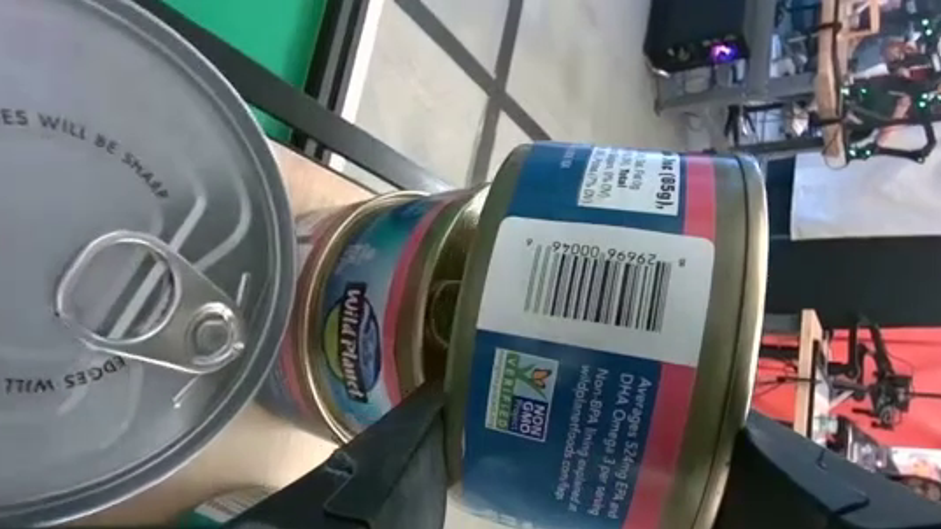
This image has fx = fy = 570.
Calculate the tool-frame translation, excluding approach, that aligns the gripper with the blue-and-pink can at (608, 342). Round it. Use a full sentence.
Pointing the fingers straight at the blue-and-pink can at (608, 342) calls for a shift of 0 cm right and 2 cm up.

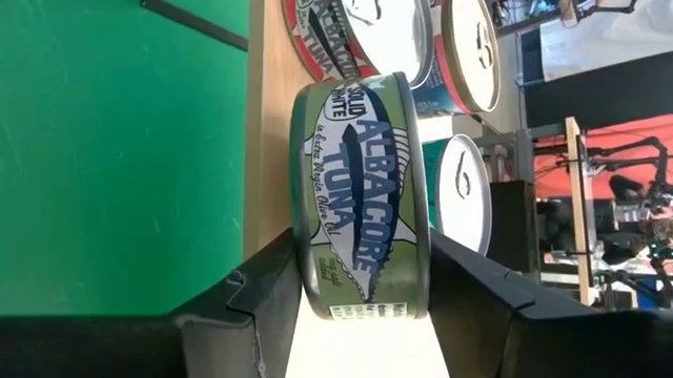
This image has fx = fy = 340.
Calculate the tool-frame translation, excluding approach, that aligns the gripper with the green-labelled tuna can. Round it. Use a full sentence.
Pointing the fingers straight at the green-labelled tuna can calls for a shift of 0 cm left and 2 cm up.

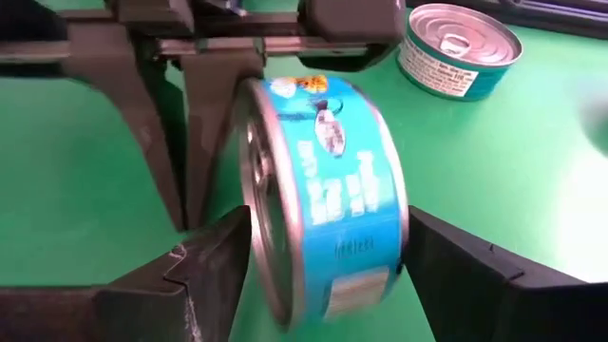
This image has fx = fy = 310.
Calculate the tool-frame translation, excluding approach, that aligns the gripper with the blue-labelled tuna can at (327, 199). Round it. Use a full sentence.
Pointing the fingers straight at the blue-labelled tuna can at (327, 199) calls for a shift of 0 cm left and 2 cm up.

